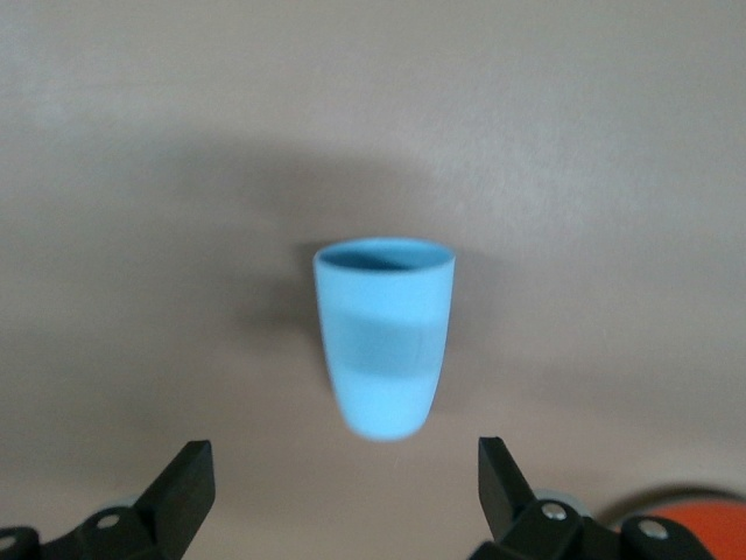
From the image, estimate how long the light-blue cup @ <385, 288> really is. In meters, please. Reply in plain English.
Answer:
The estimate for the length of the light-blue cup @ <385, 288> is 0.121 m.
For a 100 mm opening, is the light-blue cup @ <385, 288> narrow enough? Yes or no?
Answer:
Yes.
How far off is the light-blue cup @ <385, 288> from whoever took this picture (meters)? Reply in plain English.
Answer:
The distance between the lens and the light-blue cup @ <385, 288> is 0.227 m.
